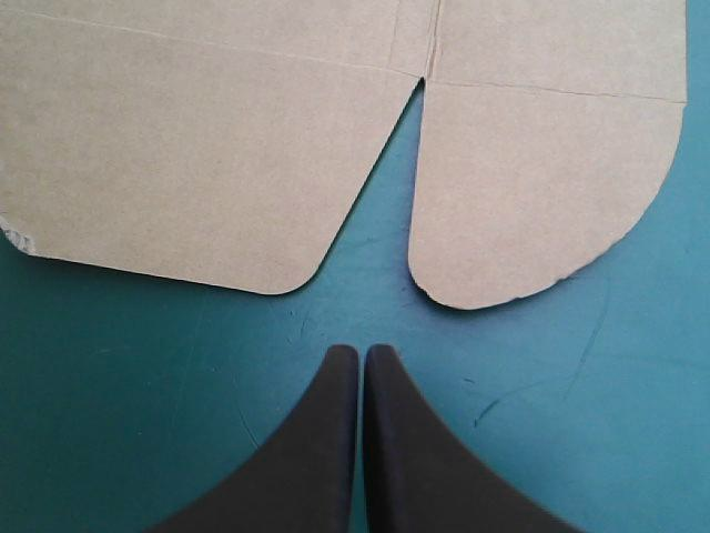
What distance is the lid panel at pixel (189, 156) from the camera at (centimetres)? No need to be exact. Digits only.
20
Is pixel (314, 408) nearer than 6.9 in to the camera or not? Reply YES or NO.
YES
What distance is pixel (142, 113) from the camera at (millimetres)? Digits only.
204
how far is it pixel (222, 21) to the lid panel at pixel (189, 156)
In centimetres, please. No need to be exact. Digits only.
6
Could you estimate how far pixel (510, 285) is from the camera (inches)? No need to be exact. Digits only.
7
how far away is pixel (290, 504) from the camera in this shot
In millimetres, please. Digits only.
64
